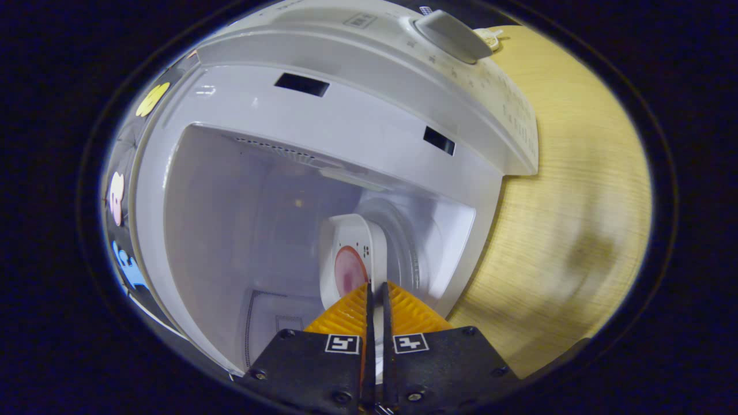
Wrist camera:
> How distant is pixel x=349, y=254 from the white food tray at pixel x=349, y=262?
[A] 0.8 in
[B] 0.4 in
[B]
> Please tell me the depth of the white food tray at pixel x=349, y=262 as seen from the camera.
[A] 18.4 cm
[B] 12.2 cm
[A]
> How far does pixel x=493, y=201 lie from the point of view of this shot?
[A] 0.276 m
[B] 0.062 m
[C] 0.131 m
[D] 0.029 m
[C]
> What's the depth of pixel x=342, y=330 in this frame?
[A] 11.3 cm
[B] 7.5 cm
[B]
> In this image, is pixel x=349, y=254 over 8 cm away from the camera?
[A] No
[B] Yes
[B]
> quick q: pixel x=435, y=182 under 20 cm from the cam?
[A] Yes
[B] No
[A]
